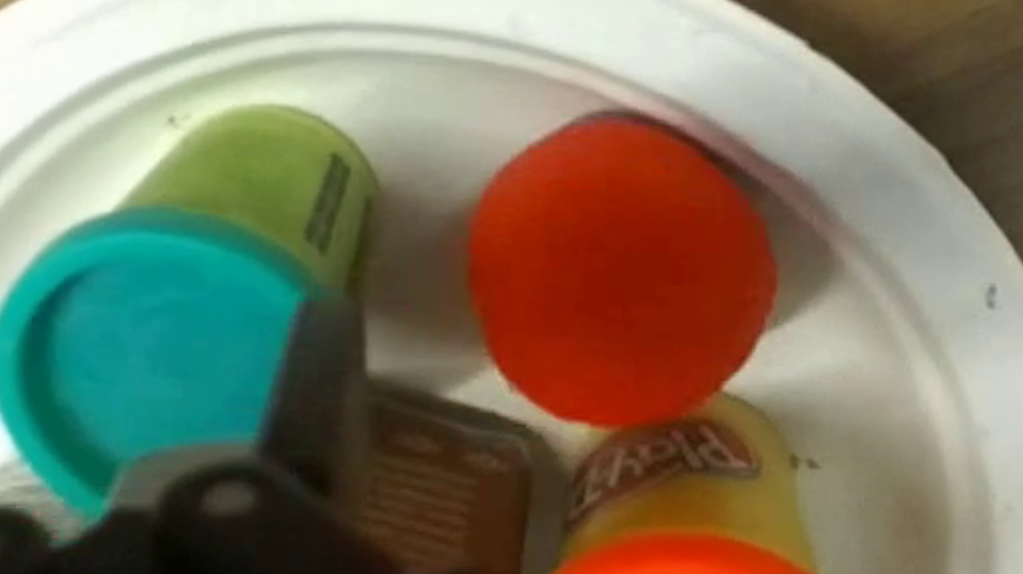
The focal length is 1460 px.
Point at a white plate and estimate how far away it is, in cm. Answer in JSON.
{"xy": [447, 28], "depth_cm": 20.7}
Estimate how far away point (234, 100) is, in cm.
23.3
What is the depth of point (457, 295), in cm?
24.5
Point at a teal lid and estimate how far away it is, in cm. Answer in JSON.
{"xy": [146, 313], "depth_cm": 19.3}
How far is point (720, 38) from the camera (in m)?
0.20
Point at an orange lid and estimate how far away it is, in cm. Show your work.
Position in the image: (625, 278)
Edges: (531, 145), (701, 399)
Size in pixels = √((701 - 531)² + (399 - 145)²) = 306 px
Physical size ≈ 4.4 cm
Depth = focal length × physical size / size in pixels = 1460 × 4.4 / 306 = 21.0 cm
